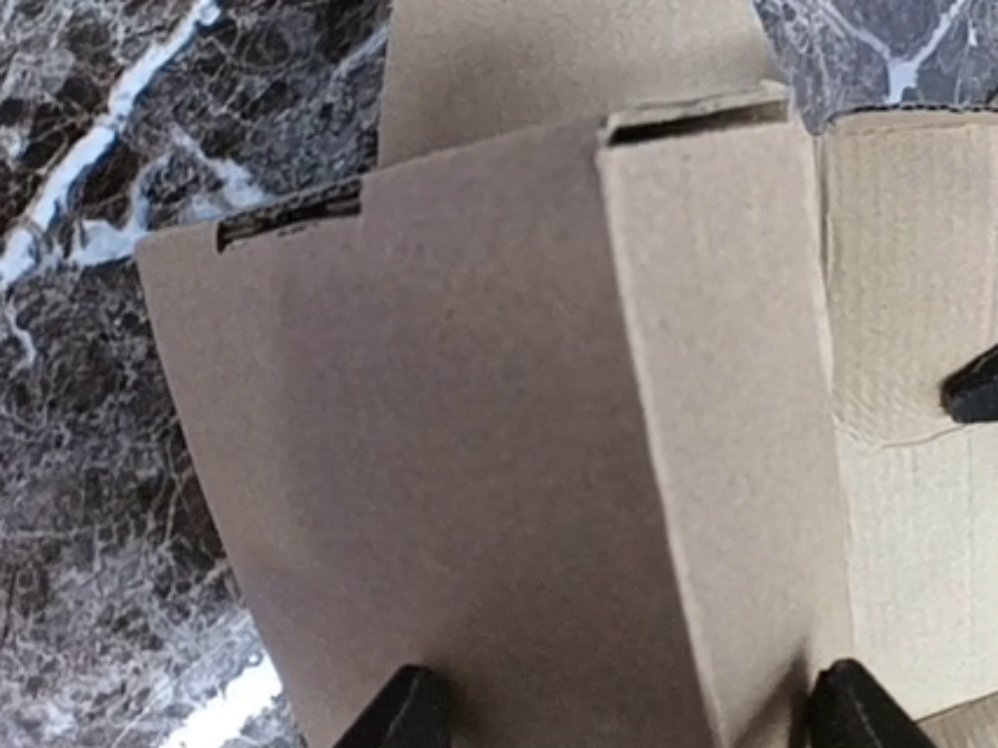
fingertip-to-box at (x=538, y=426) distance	5 cm
